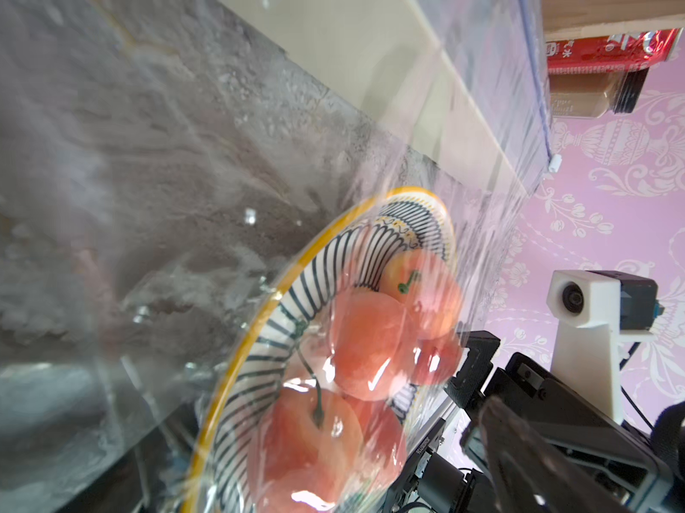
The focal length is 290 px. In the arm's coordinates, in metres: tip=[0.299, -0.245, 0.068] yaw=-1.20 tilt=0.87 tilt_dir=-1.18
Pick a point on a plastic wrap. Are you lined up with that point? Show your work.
Plastic wrap: pixel (192, 225)
Where the gripper would land, going straight down: (246, 337)
Offset right in the picture: about -0.012 m
Offset up in the picture: about 0.053 m
Picture right, in the arm's axes = (cos(yaw), sin(yaw)) = (cos(-1.20), sin(-1.20)) = (0.362, -0.932)
Picture up, in the arm's axes = (-sin(yaw), cos(yaw)) = (0.932, 0.362)
Move = offset right * picture right + offset up * picture up = -0.012 * (0.362, -0.932) + 0.053 * (0.932, 0.362) = (0.045, 0.030) m
New position = tip + move = (0.299, -0.245) + (0.045, 0.030) = (0.344, -0.215) m
Distance to move = sqrt(0.045^2 + 0.030^2) = 0.054 m
Lined up (within 0.02 m)? 0.054 >= 0.02, so no
